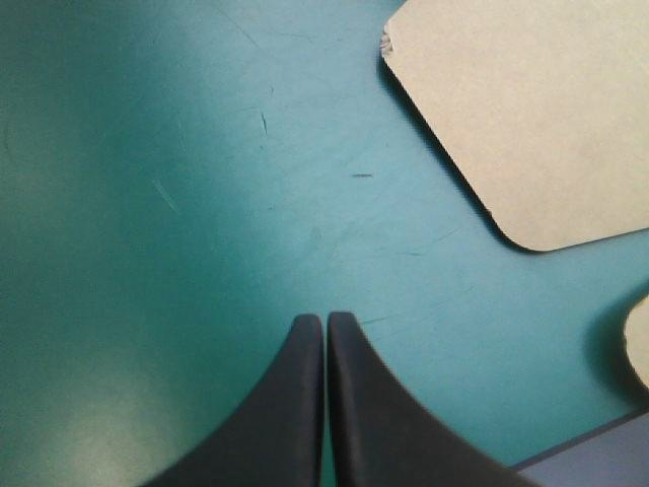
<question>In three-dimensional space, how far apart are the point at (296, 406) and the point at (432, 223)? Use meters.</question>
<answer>about 0.147 meters</answer>
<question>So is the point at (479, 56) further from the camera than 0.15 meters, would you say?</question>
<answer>yes</answer>
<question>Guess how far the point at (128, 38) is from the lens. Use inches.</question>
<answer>about 9.4 inches</answer>
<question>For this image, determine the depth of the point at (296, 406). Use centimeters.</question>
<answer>about 7.8 centimeters</answer>
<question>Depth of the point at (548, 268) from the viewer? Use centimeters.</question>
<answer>about 20.7 centimeters</answer>
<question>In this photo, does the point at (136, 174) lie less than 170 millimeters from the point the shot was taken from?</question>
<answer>no</answer>
